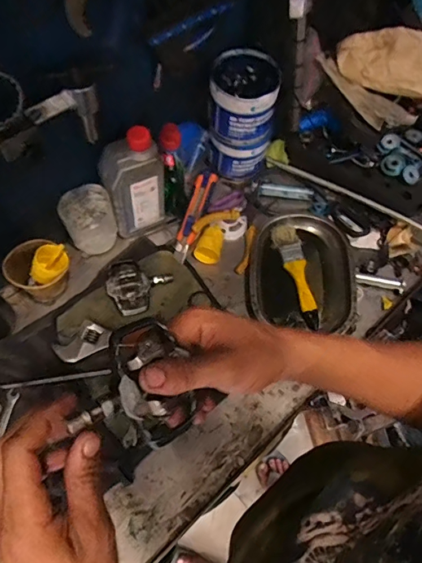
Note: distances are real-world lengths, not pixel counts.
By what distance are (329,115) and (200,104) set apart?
0.736 feet

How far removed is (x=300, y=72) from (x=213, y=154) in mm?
179

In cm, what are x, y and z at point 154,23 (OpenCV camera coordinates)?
(-6.5, -29.6, 48.7)

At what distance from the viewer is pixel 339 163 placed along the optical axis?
0.709m

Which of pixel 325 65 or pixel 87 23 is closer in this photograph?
pixel 87 23

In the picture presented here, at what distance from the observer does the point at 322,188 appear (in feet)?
2.345

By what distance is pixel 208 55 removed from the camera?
61.3 cm

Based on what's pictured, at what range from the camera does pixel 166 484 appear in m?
0.515

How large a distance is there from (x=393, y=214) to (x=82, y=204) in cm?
47.9

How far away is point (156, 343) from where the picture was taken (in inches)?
11.92

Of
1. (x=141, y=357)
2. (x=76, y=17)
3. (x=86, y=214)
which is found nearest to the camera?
(x=141, y=357)

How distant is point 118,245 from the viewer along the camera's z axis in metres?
0.670

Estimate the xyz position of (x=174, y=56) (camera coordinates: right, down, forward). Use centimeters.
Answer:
(-4.9, -30.1, 56.8)

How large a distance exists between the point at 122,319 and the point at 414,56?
64.0 centimetres

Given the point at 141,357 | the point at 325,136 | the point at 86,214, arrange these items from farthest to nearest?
the point at 325,136 → the point at 86,214 → the point at 141,357

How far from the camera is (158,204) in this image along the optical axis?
25.39 inches

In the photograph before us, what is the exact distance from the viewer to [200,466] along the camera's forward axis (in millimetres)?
517

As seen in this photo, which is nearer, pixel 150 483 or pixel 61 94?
pixel 61 94

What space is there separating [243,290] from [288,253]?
3.56 inches

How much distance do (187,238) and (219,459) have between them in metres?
0.326

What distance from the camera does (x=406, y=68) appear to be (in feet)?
2.299

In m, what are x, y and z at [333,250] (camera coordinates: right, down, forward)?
(0.192, -0.049, 0.667)

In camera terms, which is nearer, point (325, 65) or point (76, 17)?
point (76, 17)
